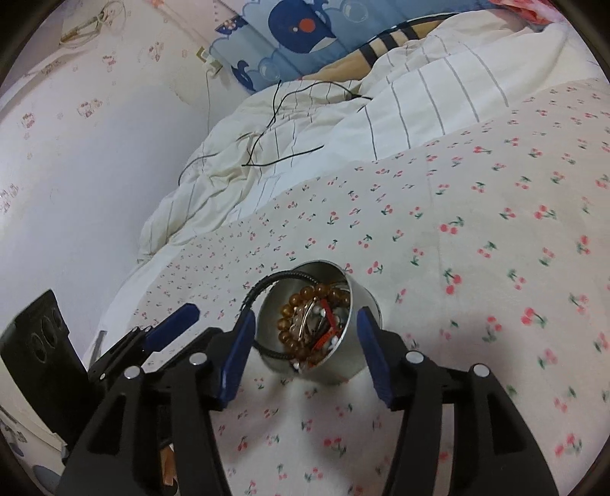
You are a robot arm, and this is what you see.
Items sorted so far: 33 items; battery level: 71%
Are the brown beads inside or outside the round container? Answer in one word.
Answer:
Inside
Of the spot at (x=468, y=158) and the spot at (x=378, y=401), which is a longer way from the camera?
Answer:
Comparing the spot at (x=468, y=158) with the spot at (x=378, y=401), the object at greater depth is the spot at (x=468, y=158).
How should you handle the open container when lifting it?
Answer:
Grip it gently by its sides and keep it upright so nothing spills out.
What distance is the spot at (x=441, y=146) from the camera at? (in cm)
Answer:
The camera depth at the spot at (x=441, y=146) is 21.7 cm.
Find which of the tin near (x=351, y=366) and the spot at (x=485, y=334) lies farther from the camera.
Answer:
Comparing the tin near (x=351, y=366) with the spot at (x=485, y=334), the object at greater depth is the tin near (x=351, y=366).
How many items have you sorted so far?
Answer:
You have sorted 33 items so far.
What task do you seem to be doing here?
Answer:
Picking up a small container
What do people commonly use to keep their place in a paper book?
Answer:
A bookmark
